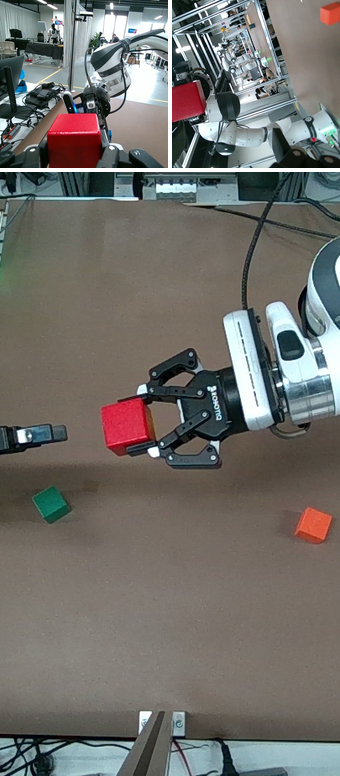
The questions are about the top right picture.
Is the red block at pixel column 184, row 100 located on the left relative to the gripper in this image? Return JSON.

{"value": true}

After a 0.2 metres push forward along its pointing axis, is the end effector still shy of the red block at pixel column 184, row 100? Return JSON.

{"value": false}

